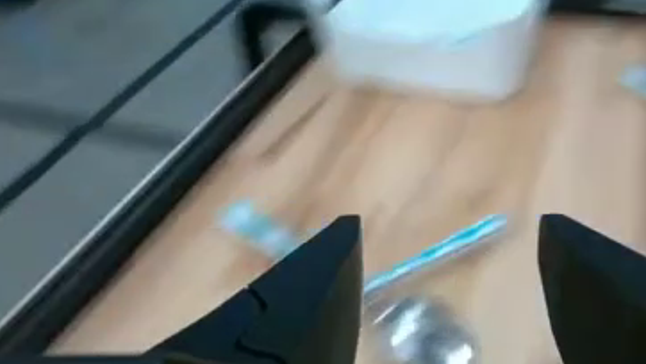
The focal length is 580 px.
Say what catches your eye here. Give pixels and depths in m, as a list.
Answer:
- teal-handled spoon (427,306): 0.343 m

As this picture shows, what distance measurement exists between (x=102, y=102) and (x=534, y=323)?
213.7cm

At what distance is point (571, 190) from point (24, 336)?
0.357 metres

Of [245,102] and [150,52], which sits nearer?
[245,102]

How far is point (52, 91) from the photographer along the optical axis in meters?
2.329

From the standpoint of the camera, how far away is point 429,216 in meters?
0.397

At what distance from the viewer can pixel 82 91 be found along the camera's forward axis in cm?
229.5

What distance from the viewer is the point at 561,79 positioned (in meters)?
0.492

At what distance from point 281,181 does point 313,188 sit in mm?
27

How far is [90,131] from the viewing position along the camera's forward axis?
2.080 meters

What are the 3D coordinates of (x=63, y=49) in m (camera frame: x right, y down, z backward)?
(-1.108, -0.577, -2.606)

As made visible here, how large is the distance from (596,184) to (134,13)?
2741 mm

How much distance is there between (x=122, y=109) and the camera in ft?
7.091

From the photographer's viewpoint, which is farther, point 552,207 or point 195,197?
point 195,197

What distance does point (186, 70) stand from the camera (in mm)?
2312

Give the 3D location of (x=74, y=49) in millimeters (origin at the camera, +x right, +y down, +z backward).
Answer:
(-1058, -575, -2592)

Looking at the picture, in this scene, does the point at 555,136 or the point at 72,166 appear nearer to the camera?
the point at 555,136

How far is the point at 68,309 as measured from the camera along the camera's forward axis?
15.04 inches
